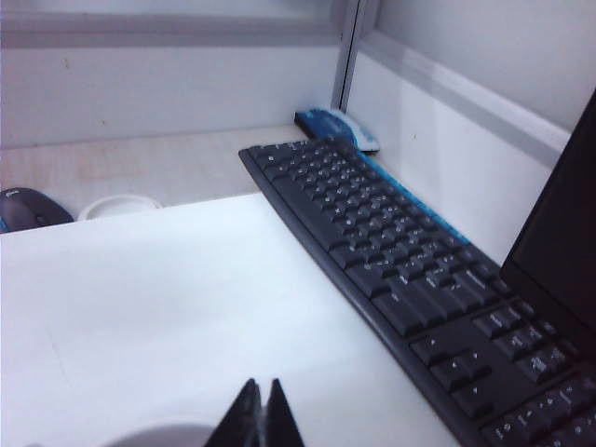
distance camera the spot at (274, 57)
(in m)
0.626 m
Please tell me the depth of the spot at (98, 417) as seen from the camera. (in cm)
24.4 cm
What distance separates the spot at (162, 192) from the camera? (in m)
0.514 m
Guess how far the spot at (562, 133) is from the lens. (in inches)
15.7 in
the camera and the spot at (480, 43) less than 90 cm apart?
yes
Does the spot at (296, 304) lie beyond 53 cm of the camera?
no
